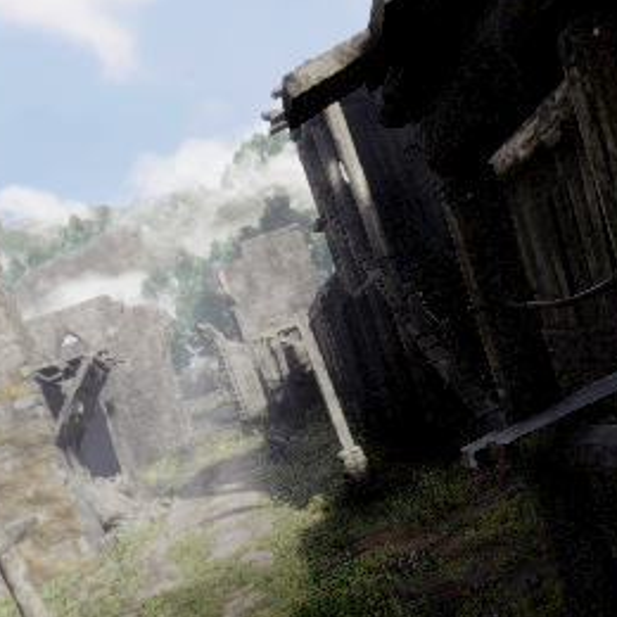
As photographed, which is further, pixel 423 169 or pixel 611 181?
pixel 423 169

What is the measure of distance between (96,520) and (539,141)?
73.9 feet

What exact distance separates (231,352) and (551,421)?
40259 mm

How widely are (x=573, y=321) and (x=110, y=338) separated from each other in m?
42.0

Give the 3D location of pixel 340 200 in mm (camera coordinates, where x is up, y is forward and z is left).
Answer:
(3002, 21241, -939)

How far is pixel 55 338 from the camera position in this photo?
47742mm

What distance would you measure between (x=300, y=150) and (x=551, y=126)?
1820 cm

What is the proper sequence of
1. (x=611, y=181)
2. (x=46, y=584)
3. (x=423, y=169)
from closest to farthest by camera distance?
(x=611, y=181)
(x=423, y=169)
(x=46, y=584)

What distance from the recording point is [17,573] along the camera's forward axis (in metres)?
13.9

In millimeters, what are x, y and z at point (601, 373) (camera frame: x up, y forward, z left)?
(-768, 8757, -3466)

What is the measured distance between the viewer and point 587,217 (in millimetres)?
8099

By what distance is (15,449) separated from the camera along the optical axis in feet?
76.7

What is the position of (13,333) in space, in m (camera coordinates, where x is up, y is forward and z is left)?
(-0.78, 23.96, 9.07)

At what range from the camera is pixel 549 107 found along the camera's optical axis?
315 inches

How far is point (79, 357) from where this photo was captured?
24.8 m

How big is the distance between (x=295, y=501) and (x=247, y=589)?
798 centimetres

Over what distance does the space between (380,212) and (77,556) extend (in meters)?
14.0

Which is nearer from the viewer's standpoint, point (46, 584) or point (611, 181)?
point (611, 181)

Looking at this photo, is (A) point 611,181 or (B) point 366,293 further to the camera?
(B) point 366,293

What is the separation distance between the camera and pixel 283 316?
4953 cm

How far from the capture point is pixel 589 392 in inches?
187

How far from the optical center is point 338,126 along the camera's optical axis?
62.9 ft

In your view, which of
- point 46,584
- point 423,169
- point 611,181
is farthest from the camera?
point 46,584
